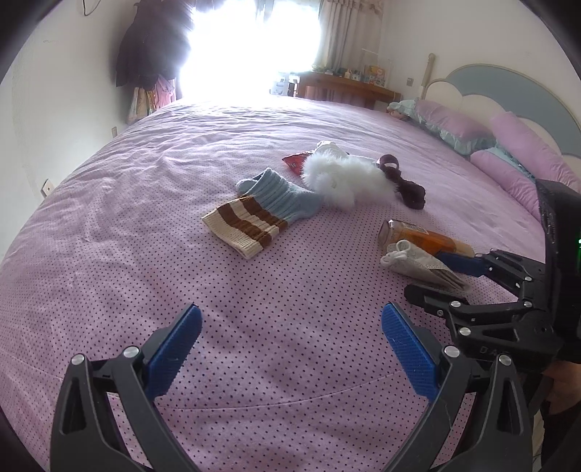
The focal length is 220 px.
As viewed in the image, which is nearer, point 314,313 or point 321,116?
point 314,313

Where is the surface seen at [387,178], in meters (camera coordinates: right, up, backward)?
(0.121, 0.081, -0.256)

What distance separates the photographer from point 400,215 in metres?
0.261

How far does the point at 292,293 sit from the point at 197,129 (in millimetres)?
490

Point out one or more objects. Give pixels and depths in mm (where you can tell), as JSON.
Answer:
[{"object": "wooden desk", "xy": [345, 87], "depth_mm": 1699}, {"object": "dark maroon band", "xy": [403, 182]}, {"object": "red wrapper", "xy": [296, 162], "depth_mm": 298}]

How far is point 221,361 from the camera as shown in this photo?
116mm

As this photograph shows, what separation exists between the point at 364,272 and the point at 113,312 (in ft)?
0.674

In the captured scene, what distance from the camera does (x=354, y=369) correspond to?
121 millimetres

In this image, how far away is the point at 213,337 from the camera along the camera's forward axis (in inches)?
4.97

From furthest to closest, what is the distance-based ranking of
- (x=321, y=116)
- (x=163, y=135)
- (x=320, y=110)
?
(x=320, y=110) > (x=321, y=116) > (x=163, y=135)

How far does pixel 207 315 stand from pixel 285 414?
8.1cm

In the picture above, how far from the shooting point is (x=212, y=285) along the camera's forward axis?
0.502 feet

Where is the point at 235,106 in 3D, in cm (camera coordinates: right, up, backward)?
(-22.0, 52.8, -73.3)

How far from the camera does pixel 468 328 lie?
9.4cm

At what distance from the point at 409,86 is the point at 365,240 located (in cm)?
228.7

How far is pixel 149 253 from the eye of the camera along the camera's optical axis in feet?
0.541

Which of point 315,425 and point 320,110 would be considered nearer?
point 315,425

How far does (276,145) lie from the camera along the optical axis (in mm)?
388
